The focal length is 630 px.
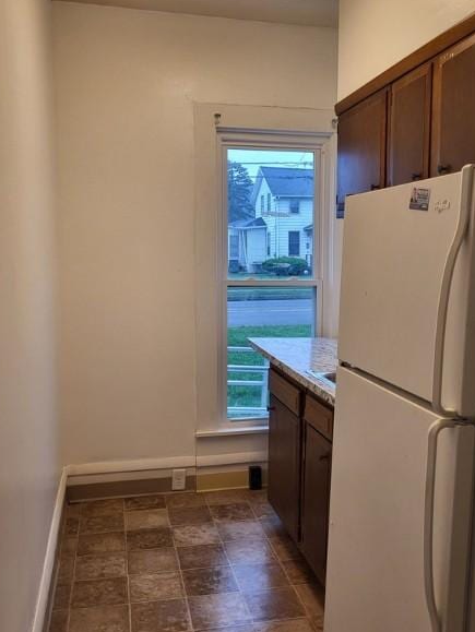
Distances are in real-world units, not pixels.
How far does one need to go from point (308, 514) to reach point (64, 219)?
2065 millimetres

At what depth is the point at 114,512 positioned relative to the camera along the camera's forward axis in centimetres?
360

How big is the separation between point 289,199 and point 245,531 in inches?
77.0

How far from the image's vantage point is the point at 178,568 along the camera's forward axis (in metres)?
2.97

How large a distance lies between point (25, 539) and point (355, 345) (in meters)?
1.16

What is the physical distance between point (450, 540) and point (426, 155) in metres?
1.34

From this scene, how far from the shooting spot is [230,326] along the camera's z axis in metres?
3.93

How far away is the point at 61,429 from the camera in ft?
11.9

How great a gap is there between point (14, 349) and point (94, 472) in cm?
208

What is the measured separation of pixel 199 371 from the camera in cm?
381

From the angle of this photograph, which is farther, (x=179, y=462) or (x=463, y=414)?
(x=179, y=462)

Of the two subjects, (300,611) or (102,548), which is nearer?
(300,611)

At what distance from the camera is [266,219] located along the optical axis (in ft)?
12.7

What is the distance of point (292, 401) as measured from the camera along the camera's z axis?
2.95m

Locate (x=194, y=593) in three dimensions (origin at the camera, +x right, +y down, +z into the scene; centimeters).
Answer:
(-18, 120, 276)

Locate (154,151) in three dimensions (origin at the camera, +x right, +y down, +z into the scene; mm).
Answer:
(-476, -949, 3635)

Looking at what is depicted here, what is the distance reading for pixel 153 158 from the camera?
3.64m

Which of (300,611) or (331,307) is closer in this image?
(300,611)

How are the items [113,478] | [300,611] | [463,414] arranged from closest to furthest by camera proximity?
[463,414]
[300,611]
[113,478]

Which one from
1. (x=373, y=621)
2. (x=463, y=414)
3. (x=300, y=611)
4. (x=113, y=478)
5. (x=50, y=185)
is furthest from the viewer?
(x=113, y=478)

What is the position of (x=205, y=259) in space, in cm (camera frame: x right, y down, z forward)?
(-19, -34, 376)

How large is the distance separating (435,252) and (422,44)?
4.05ft

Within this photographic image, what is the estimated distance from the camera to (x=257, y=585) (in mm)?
2812
